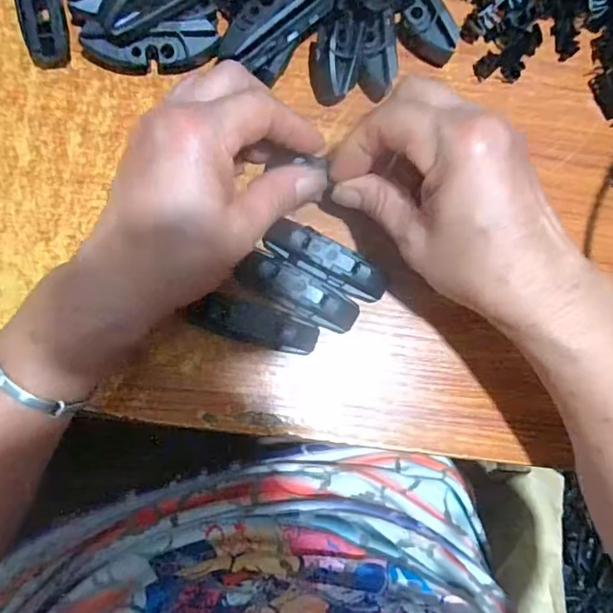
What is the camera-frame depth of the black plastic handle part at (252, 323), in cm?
28.6
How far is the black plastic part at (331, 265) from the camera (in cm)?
28.6
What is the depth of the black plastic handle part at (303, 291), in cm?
28.6
